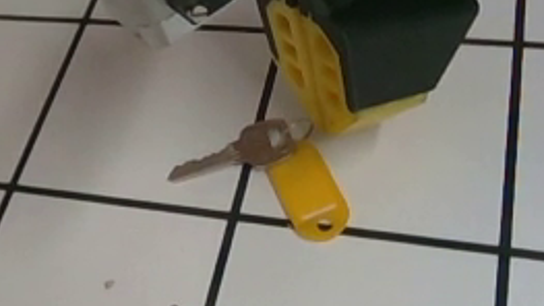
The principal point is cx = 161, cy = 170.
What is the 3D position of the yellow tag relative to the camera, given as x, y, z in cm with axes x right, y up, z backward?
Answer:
(5.9, -1.4, -31.3)
